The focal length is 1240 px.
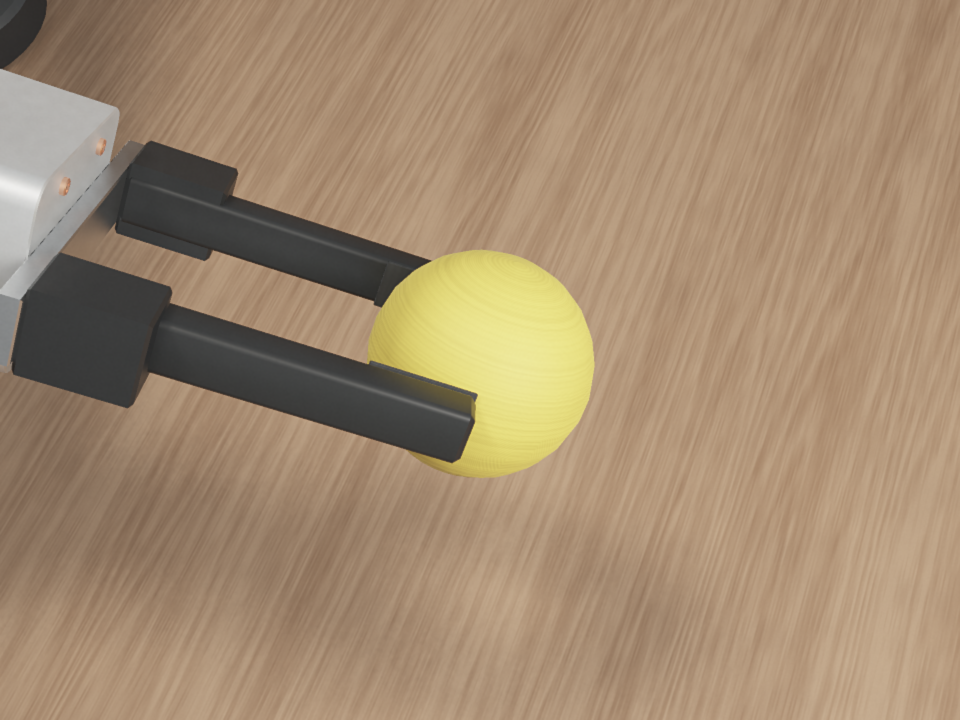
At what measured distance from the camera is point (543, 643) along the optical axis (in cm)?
60.8

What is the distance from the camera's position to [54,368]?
0.298 metres

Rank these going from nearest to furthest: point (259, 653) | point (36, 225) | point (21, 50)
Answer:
point (36, 225)
point (259, 653)
point (21, 50)

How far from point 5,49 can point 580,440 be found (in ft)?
1.465

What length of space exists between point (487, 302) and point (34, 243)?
11.7 centimetres

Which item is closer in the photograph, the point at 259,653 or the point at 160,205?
the point at 160,205

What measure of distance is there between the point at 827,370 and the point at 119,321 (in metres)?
0.478

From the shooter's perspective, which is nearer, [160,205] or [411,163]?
[160,205]

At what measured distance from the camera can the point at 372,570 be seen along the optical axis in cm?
62.8

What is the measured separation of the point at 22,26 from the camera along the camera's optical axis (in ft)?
2.589

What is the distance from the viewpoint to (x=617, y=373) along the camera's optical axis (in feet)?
2.238

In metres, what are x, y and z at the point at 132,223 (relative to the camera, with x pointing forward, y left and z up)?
(0.380, 0.107, 0.042)

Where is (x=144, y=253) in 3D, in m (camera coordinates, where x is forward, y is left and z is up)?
(0.726, 0.197, 0.063)

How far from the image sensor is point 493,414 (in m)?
0.333

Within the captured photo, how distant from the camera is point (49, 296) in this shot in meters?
0.290

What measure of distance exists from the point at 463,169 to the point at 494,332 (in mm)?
436

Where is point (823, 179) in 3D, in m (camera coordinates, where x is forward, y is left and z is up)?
(0.746, -0.207, 0.109)

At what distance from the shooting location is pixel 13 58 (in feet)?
2.608

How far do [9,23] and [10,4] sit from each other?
12mm

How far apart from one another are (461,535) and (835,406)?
215mm

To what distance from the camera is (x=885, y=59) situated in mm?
792

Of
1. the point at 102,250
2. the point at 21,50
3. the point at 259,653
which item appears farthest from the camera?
the point at 21,50
